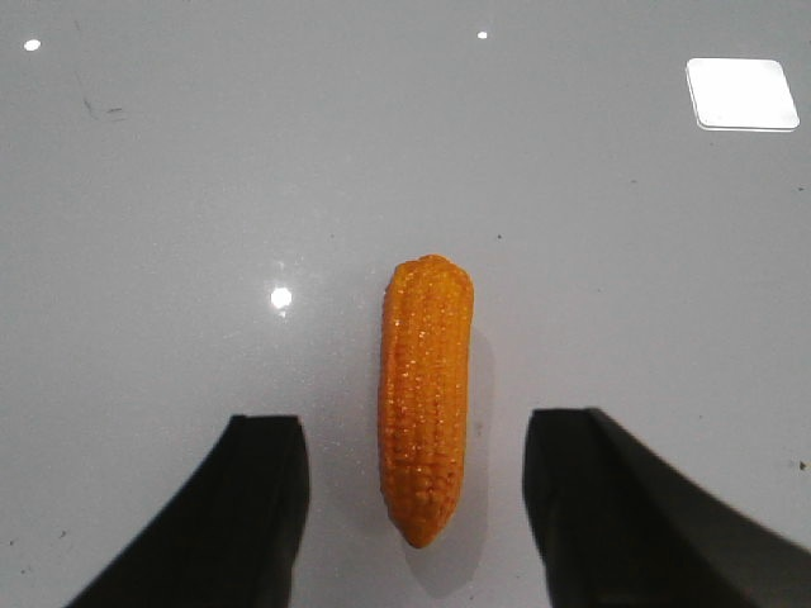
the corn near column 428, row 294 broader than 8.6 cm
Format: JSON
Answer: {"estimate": false}
